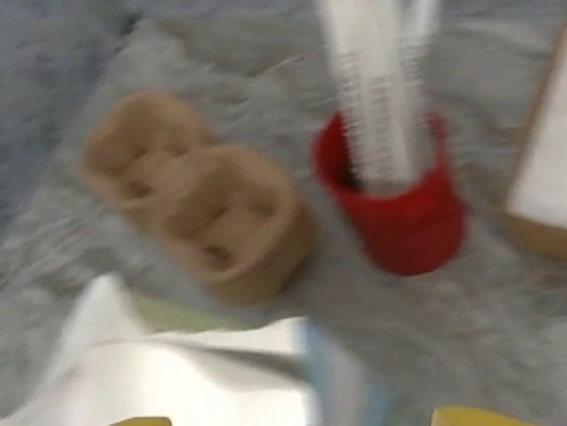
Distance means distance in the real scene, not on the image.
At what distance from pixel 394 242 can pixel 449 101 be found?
18.9 cm

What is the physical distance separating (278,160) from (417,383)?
0.263 meters

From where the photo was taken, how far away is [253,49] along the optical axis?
78.4 cm

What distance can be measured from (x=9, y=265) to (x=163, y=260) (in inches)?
7.55

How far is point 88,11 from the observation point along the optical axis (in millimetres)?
906

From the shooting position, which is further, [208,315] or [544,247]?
[208,315]

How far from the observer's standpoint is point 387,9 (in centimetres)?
45.2

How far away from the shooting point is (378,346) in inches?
21.37

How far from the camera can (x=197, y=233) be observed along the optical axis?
57.9 cm

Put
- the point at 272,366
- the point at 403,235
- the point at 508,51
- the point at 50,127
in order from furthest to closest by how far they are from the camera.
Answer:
the point at 50,127, the point at 508,51, the point at 403,235, the point at 272,366

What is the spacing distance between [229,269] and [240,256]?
1.64 inches

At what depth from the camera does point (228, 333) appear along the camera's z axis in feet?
0.943

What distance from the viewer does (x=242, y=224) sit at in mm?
574

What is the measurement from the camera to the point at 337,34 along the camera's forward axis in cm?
48.7

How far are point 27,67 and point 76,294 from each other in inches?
12.53

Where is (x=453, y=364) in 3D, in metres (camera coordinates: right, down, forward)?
(0.124, 0.110, 0.513)

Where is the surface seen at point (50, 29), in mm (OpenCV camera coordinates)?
(-290, -229, 863)

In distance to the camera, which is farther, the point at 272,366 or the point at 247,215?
the point at 247,215

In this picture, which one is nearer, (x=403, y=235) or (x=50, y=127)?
(x=403, y=235)

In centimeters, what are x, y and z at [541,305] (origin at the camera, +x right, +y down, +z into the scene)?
(18.9, 6.7, 51.1)

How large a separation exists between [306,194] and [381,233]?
150 millimetres

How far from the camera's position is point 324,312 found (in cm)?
57.6

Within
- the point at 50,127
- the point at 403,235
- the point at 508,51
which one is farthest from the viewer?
the point at 50,127
